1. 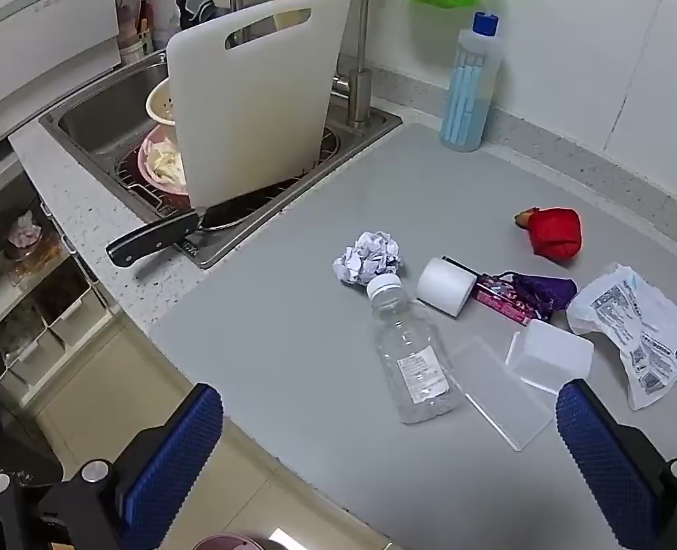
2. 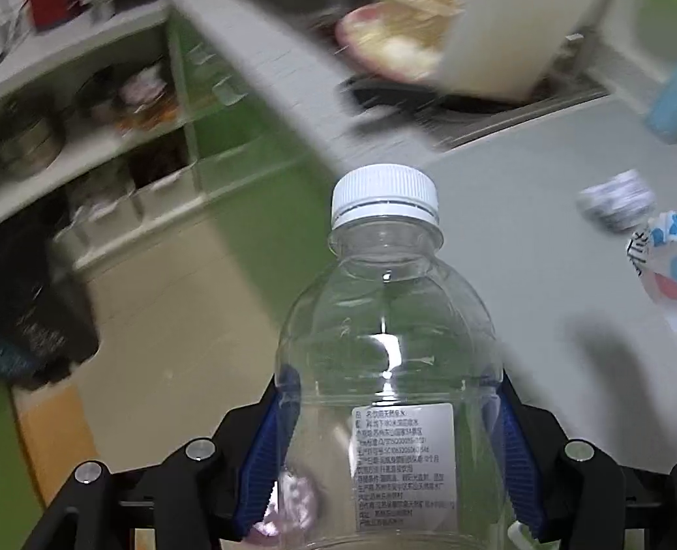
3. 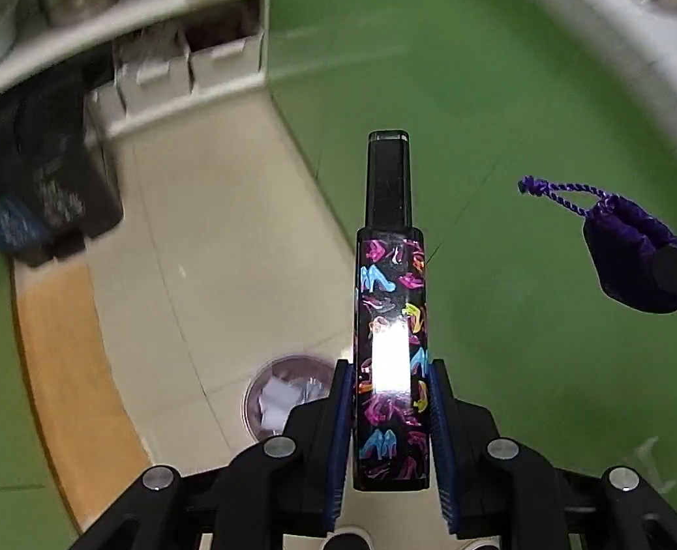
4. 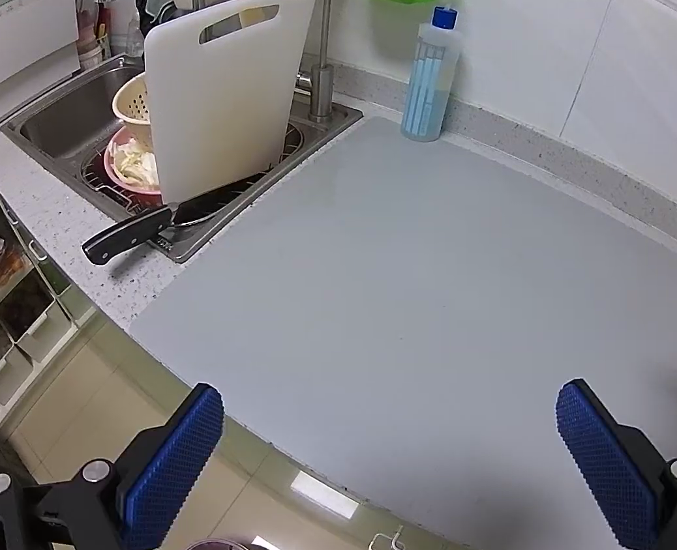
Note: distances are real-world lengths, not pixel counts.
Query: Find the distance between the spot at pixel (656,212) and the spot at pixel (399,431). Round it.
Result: About 53cm, straight-line.
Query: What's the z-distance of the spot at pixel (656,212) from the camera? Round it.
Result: I'd estimate 48cm.
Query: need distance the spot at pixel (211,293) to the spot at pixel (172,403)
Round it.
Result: I get 93cm.
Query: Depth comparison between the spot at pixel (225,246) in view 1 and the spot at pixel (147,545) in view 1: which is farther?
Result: Farther: the spot at pixel (225,246) in view 1
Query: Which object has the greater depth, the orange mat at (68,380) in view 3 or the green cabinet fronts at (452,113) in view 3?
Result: The orange mat is the farther one.
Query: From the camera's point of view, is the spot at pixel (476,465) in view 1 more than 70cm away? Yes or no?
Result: no
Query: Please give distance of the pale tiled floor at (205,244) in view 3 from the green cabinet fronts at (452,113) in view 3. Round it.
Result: Roughly 74cm in a straight line.
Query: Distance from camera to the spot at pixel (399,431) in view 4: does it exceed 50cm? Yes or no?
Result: no
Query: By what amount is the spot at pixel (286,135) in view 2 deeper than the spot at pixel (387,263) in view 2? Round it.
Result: by 29cm
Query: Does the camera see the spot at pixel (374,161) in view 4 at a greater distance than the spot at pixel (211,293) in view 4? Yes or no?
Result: yes
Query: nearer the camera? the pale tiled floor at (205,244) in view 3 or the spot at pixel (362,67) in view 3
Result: I'd say the spot at pixel (362,67) in view 3.
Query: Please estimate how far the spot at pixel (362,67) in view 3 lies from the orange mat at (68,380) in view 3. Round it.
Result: Looks like 96cm.
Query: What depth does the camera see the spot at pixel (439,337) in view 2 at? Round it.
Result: Roughly 9cm from the viewpoint.
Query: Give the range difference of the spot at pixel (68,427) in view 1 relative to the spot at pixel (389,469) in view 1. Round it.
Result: By about 80cm.
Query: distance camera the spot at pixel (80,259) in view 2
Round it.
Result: Somewhere near 114cm.
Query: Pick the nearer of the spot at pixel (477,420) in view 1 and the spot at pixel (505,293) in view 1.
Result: Should be the spot at pixel (477,420) in view 1.
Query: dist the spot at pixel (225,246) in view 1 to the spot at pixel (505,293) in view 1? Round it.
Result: Roughly 30cm in a straight line.
